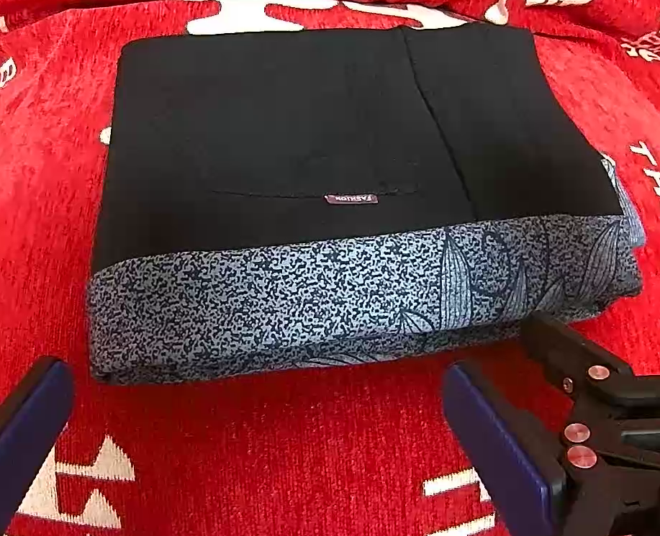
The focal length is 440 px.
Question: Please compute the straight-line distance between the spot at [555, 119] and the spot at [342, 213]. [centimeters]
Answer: The Euclidean distance from the spot at [555, 119] to the spot at [342, 213] measures 15.9 centimetres.

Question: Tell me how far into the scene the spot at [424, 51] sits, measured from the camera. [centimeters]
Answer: The spot at [424, 51] has a depth from the camera of 23.7 centimetres.

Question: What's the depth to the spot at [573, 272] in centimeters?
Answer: The depth of the spot at [573, 272] is 18.3 centimetres.

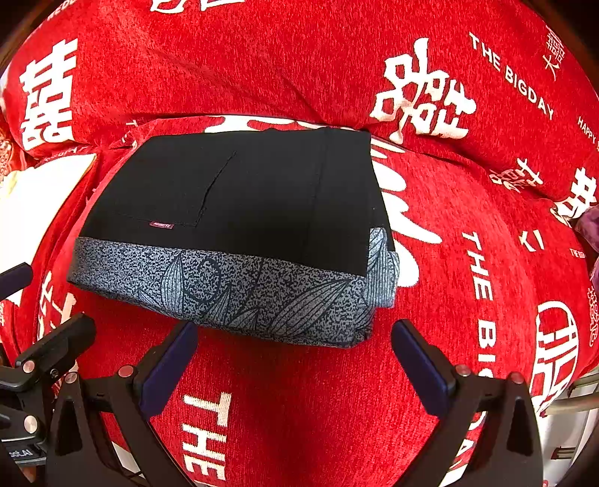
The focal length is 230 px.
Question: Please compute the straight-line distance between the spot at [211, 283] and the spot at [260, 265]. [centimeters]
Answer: The Euclidean distance from the spot at [211, 283] to the spot at [260, 265] measures 3.4 centimetres.

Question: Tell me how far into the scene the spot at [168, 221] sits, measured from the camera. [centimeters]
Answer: The spot at [168, 221] has a depth from the camera of 16.2 centimetres.

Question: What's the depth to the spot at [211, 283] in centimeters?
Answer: The depth of the spot at [211, 283] is 14.2 centimetres.

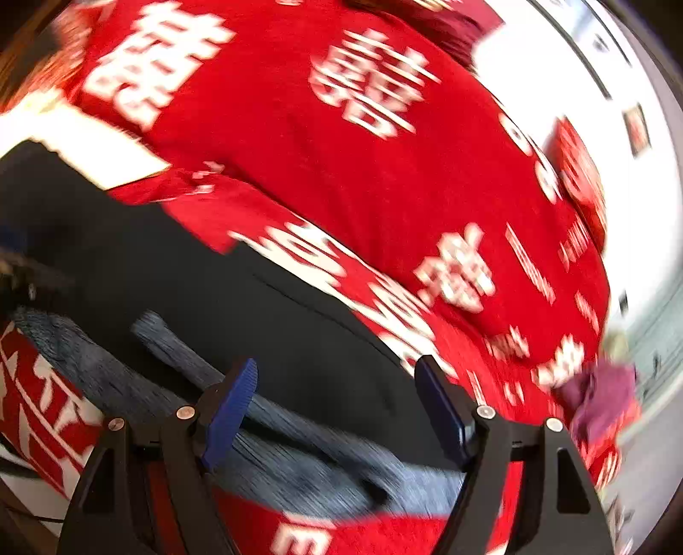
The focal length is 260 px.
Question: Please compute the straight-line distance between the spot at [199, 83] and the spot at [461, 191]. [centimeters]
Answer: The Euclidean distance from the spot at [199, 83] to the spot at [461, 191] measures 62.6 centimetres.

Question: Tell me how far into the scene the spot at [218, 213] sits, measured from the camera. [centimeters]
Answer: The spot at [218, 213] has a depth from the camera of 36.6 centimetres.

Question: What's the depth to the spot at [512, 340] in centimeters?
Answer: The depth of the spot at [512, 340] is 63.1 centimetres.

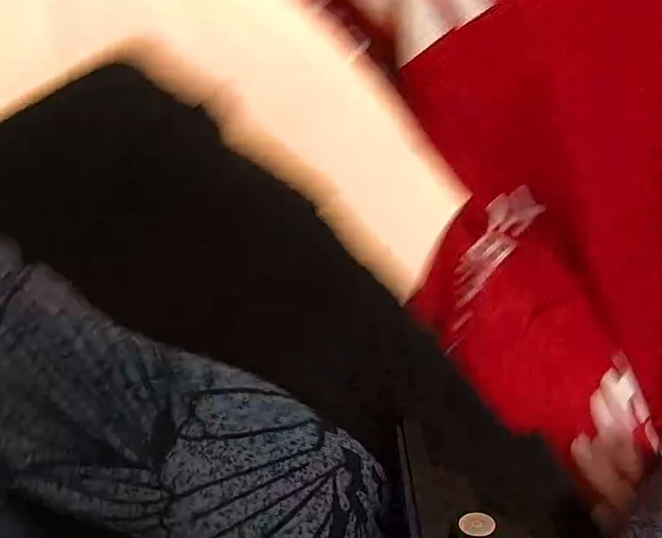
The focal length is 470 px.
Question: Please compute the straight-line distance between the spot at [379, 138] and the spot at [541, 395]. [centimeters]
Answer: The Euclidean distance from the spot at [379, 138] to the spot at [541, 395] measures 24.3 centimetres.

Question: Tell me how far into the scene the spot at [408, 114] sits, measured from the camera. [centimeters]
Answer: The spot at [408, 114] has a depth from the camera of 40.1 centimetres.

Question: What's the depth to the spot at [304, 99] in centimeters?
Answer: The depth of the spot at [304, 99] is 28.6 centimetres.

